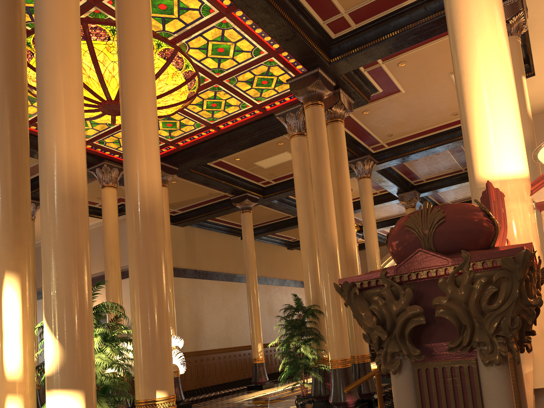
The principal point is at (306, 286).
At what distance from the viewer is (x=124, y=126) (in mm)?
4475

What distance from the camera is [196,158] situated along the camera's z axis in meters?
11.1

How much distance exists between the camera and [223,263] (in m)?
18.7

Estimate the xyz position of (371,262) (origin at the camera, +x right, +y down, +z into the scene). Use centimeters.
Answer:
(161, -62, 1194)

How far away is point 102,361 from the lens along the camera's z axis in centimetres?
424

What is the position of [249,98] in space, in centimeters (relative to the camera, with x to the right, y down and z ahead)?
(-122, -375, 920)

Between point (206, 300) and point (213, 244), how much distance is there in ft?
7.66

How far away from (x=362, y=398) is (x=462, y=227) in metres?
7.40

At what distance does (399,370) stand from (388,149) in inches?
480

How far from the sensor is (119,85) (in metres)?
4.57

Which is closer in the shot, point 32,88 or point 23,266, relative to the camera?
point 23,266

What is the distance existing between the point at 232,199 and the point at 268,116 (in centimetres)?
458

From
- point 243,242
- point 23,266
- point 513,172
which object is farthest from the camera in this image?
point 243,242

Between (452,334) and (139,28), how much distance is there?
484cm

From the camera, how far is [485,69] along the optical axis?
111 inches

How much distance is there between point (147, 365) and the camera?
4.18 metres

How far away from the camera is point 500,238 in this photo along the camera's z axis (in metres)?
2.39

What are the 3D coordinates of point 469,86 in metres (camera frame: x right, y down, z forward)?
(0.99, -1.24, 2.88)

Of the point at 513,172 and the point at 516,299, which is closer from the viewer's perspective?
the point at 516,299

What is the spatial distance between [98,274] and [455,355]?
17.1 meters

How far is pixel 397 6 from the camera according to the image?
7.07m

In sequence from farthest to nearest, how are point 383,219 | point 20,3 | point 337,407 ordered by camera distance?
point 383,219, point 337,407, point 20,3

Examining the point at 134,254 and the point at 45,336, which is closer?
the point at 45,336
